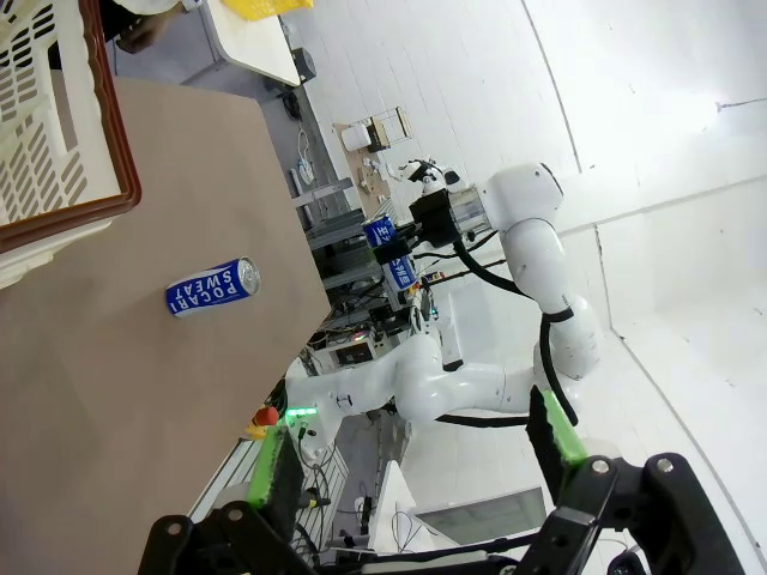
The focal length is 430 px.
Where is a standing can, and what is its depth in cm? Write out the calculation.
Location: (212, 289)
Endpoints: (207, 269), (217, 304)
Span in pixels = √((217 − 207)² + (304 − 269)²) = 36 px
Physical span ≈ 4.7 cm
Depth = focal length × physical span ÷ span in pixels = 430 × 4.7 ÷ 36 = 56.1 cm
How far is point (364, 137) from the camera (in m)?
2.564
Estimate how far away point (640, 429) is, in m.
3.102
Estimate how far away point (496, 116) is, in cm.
382.4
